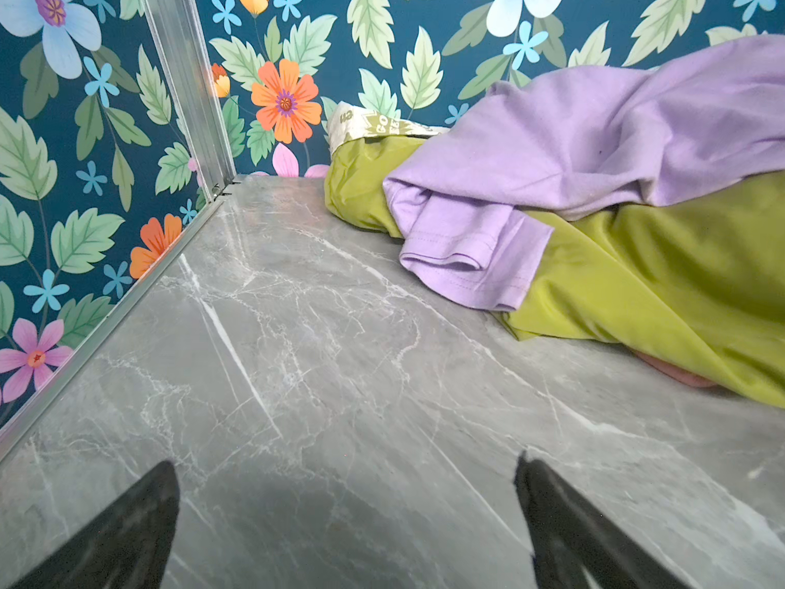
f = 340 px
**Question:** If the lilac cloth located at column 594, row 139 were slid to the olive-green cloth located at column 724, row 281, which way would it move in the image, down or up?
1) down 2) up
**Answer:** 1

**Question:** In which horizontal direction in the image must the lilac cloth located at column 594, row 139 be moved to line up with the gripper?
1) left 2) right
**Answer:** 1

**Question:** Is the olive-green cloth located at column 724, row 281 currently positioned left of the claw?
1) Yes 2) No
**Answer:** 2

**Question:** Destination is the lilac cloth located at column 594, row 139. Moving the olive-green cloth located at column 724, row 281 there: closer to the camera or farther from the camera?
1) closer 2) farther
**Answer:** 2

